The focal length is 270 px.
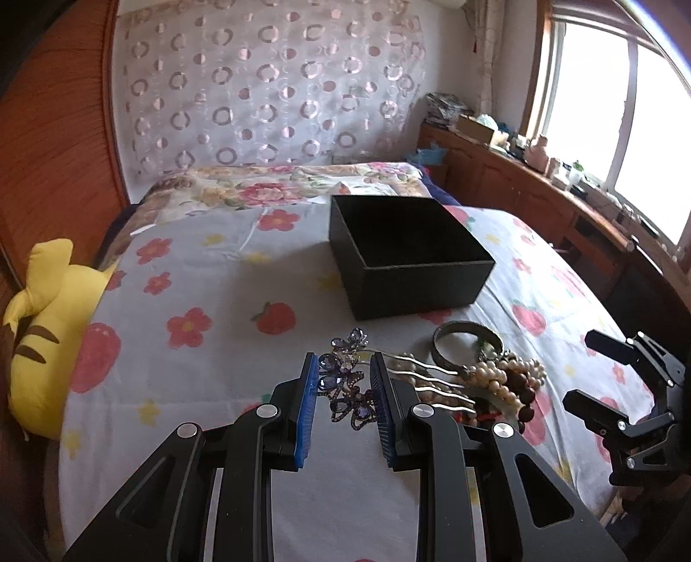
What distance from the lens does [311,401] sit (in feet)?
0.31

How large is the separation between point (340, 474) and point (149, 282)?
0.26 metres

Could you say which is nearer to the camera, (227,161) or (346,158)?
(227,161)

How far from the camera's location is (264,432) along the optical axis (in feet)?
0.23

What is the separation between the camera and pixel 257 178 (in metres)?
1.11

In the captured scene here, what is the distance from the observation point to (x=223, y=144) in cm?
159.0

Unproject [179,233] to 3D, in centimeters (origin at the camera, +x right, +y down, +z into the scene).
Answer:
(-22.1, -8.0, 29.9)

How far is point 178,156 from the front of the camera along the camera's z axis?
1.51 m

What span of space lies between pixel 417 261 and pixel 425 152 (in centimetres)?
172.9

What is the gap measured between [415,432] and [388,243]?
0.26 metres

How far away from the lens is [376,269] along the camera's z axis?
183 millimetres

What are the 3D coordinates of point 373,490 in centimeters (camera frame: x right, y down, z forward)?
(1.7, 11.9, 12.8)

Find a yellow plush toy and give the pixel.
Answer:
(48, 342)

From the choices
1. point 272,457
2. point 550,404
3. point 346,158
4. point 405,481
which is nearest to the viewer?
point 272,457

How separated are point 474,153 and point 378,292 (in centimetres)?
179.0

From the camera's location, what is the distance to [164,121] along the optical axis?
4.191ft

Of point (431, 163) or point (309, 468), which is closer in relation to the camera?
point (309, 468)

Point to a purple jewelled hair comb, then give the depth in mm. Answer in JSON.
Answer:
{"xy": [346, 384], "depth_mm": 123}

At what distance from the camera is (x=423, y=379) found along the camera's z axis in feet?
0.58
